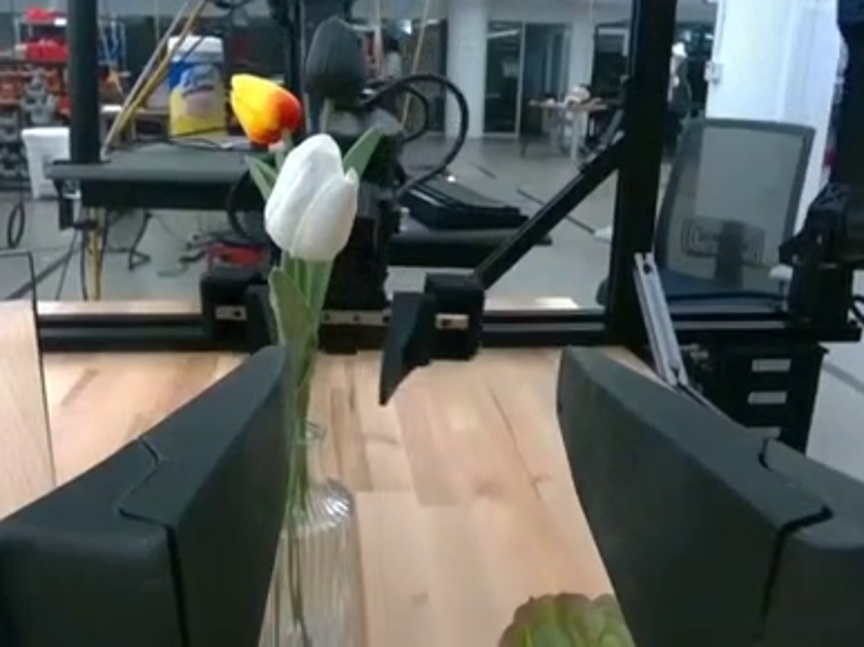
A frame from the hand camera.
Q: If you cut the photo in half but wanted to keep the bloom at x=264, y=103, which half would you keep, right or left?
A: Left
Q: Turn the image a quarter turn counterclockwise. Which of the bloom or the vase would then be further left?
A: The bloom
